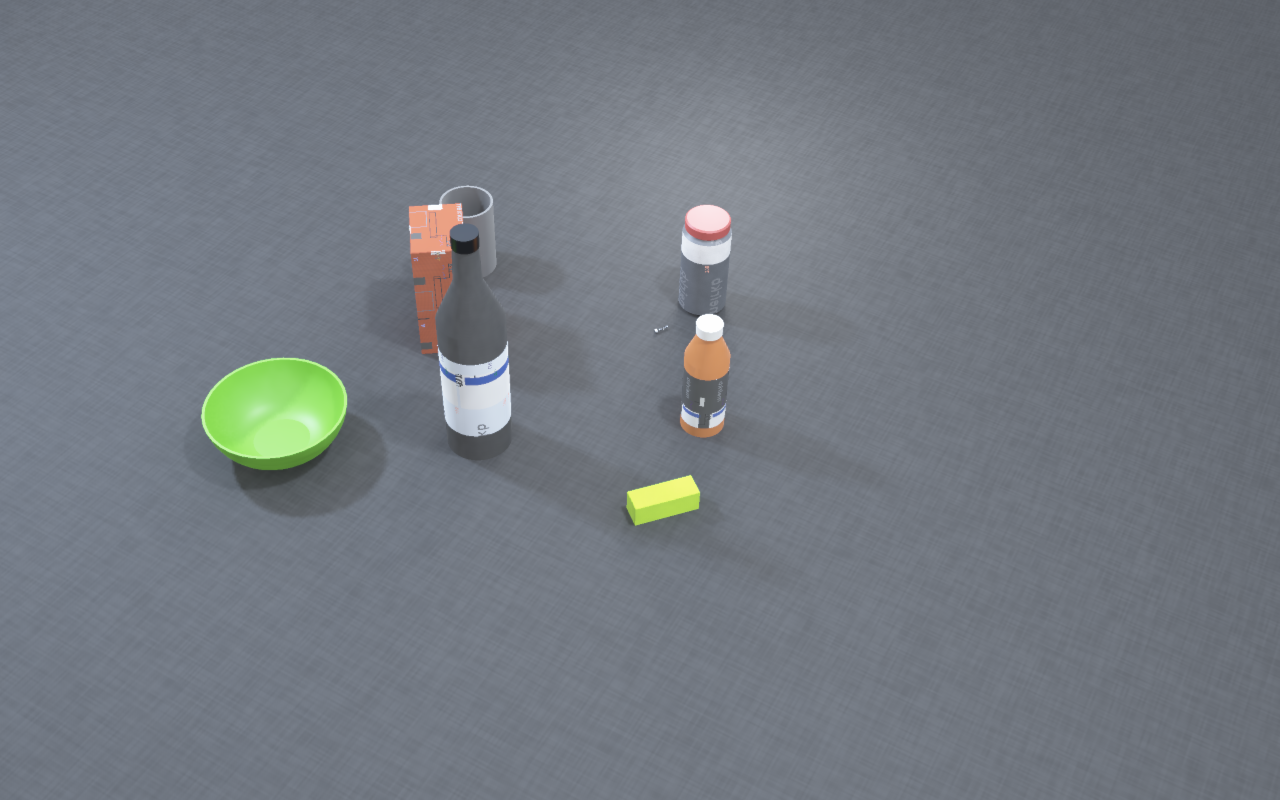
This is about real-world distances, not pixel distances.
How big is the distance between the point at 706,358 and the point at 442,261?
1.097ft

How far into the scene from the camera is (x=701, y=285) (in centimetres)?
177.9

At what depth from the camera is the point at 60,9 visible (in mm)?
2320

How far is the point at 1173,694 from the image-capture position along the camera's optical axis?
143.0 cm

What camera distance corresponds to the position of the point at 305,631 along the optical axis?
1.457m

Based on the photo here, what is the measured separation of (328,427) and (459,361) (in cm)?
21.8

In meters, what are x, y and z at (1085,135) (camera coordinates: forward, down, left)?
(2.137, -0.398, -0.671)

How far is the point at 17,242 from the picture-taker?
1.891 metres

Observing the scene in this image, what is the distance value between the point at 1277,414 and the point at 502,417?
935 mm

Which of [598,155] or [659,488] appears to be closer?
[659,488]

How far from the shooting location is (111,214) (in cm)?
193.9

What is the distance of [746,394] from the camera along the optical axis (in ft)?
5.648

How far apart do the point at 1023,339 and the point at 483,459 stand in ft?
2.313

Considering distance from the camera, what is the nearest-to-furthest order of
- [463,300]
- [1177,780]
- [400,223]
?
[1177,780]
[463,300]
[400,223]

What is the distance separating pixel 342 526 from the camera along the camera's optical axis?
1558 mm

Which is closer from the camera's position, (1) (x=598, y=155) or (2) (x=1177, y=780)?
(2) (x=1177, y=780)

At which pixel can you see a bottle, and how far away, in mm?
(473, 355), 1518 mm

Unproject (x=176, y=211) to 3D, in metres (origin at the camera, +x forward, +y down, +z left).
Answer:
(1.948, -0.259, 0.636)
